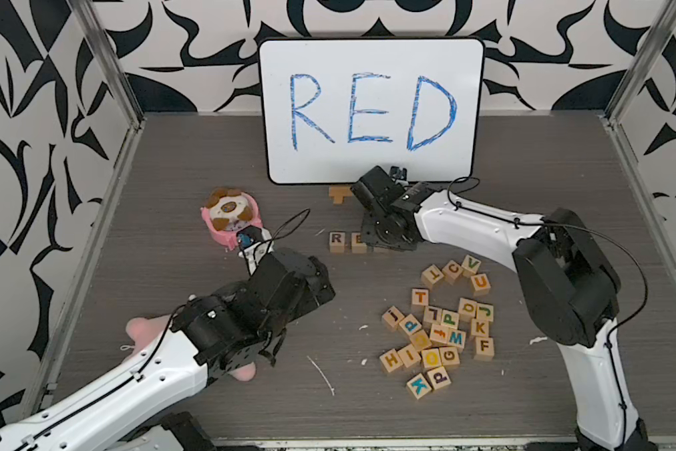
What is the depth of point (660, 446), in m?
0.790
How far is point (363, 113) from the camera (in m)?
0.978
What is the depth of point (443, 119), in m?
0.981
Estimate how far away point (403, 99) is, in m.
0.963
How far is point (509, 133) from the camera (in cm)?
123.9
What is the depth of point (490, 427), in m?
0.801
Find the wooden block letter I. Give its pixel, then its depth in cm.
(409, 356), 84.2 cm
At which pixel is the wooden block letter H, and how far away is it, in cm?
(391, 359), 84.0 cm
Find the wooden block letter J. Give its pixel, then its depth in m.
(394, 316), 0.886 m
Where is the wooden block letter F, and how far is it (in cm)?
(485, 351), 85.0 cm
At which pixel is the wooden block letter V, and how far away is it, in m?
(467, 270), 0.948 m
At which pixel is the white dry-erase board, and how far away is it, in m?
(332, 111), 0.974 m
